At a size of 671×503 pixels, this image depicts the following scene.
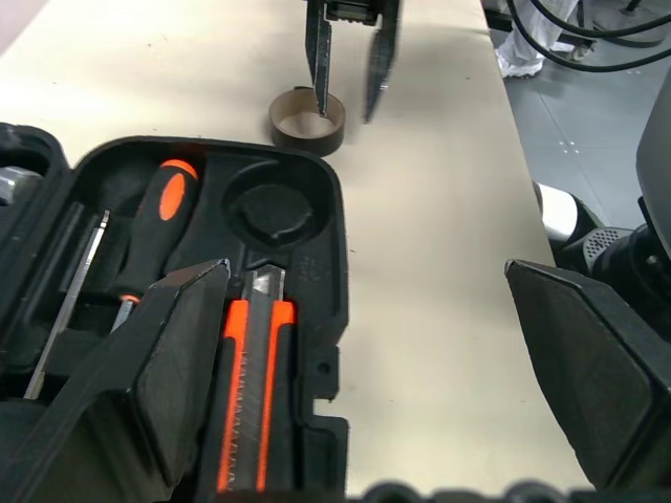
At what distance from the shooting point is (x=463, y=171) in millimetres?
267

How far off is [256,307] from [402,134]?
0.166 meters

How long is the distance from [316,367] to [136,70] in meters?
0.266

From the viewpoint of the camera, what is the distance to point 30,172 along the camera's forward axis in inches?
8.42

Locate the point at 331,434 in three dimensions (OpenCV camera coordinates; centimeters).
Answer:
(-0.1, 6.8, 15.5)

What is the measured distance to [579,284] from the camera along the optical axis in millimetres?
78

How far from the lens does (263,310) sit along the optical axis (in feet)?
0.603

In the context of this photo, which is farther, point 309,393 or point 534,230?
point 534,230

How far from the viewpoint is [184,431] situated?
75 mm

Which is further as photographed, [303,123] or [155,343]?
[303,123]

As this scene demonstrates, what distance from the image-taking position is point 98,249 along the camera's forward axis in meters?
0.197

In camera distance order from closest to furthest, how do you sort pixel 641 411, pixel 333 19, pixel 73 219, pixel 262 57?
pixel 641 411 → pixel 73 219 → pixel 333 19 → pixel 262 57

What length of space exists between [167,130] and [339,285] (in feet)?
0.555

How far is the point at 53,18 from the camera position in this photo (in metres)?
0.335

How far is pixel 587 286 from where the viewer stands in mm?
77

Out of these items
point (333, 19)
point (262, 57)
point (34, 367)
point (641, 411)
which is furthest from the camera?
point (262, 57)

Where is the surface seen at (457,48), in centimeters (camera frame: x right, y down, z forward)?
(10.6, -17.6, 34.9)

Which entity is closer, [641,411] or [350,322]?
[641,411]

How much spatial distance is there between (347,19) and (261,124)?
0.085 metres

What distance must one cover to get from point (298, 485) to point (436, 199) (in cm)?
17.4

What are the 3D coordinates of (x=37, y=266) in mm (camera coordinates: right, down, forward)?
(-131, 5, 181)

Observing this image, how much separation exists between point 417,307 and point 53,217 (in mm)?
181

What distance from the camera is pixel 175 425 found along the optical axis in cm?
7.1
